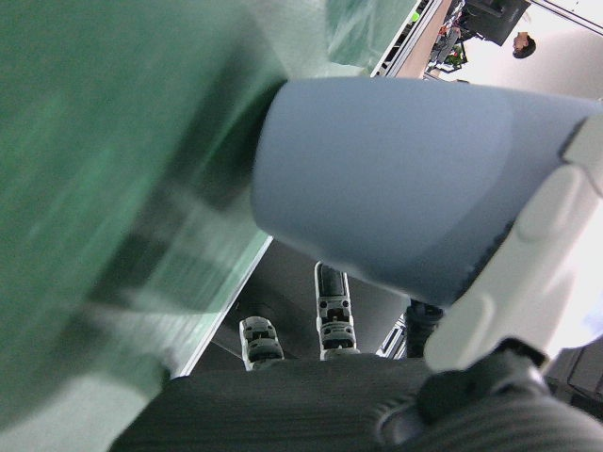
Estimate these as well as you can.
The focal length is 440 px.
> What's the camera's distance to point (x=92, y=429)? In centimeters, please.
13.1
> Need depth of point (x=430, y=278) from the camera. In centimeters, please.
10.7
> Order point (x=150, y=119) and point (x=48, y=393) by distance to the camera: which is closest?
point (x=150, y=119)
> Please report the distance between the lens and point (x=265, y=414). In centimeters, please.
7.9
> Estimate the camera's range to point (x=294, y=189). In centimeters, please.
11.2
